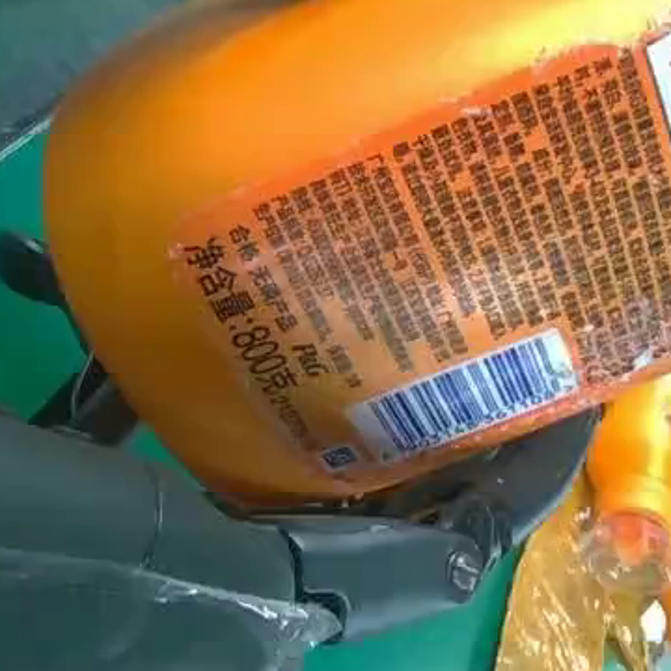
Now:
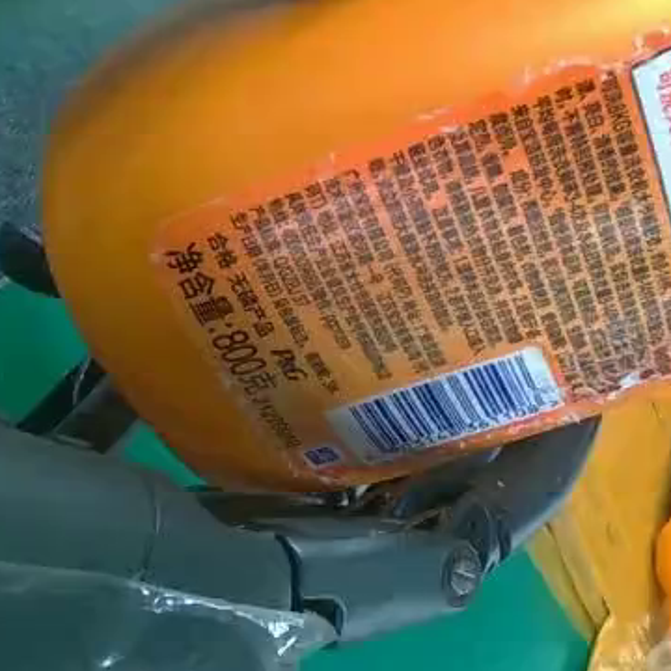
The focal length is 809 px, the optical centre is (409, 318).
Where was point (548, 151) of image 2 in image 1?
moved
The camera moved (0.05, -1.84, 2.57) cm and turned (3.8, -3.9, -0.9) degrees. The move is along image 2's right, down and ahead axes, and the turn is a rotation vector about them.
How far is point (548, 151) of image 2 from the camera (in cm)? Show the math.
In image 1: it moved, so can't triangulate
Depth ≈ 9.8 cm
